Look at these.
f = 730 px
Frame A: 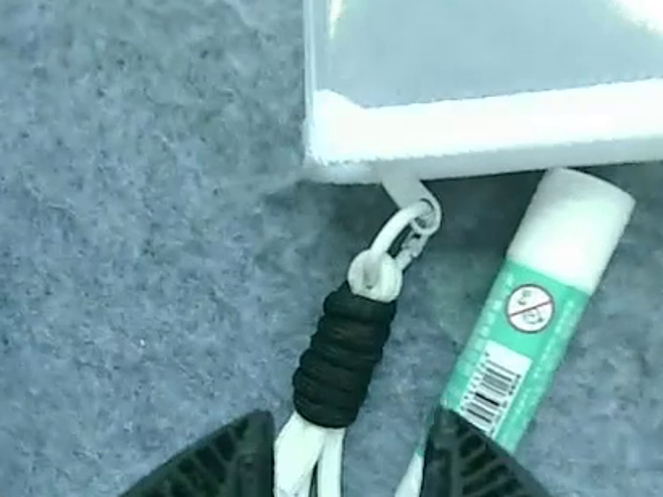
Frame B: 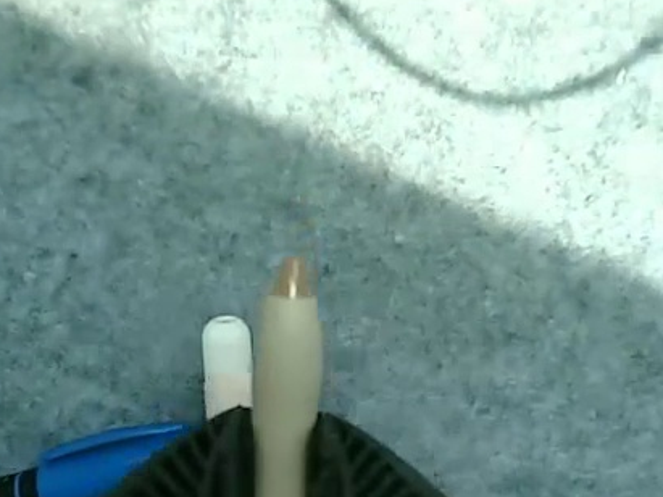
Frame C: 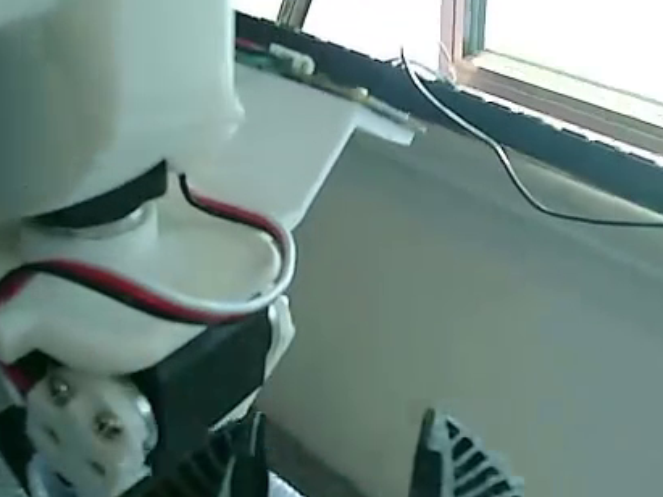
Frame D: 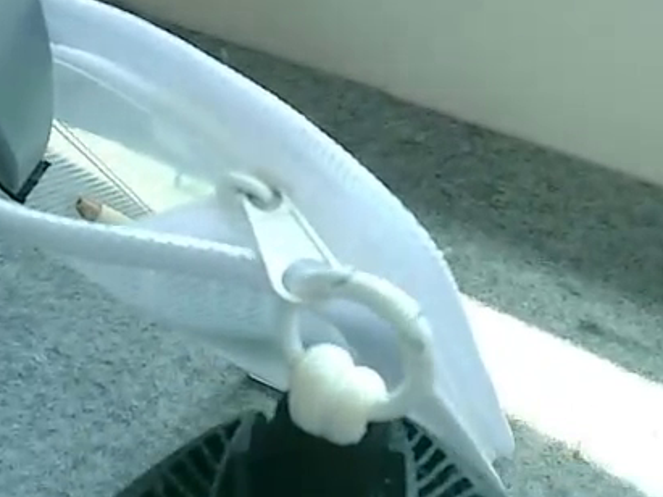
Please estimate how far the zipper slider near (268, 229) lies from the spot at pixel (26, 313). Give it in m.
0.273 metres
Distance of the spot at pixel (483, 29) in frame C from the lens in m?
1.001 metres
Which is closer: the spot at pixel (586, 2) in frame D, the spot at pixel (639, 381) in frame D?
the spot at pixel (639, 381) in frame D
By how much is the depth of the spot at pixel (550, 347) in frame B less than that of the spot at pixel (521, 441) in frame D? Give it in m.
0.123 metres
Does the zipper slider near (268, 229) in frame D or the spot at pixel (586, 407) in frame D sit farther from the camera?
the spot at pixel (586, 407) in frame D
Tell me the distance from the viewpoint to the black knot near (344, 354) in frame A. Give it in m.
0.162 metres
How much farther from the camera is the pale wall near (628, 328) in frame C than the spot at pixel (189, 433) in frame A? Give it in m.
0.229 metres
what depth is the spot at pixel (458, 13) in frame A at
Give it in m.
0.149 metres
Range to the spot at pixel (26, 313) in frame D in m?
0.356 metres
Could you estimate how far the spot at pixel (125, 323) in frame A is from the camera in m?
0.192 metres
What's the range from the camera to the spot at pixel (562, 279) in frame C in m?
0.441 metres
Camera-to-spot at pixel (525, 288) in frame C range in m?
0.457 metres
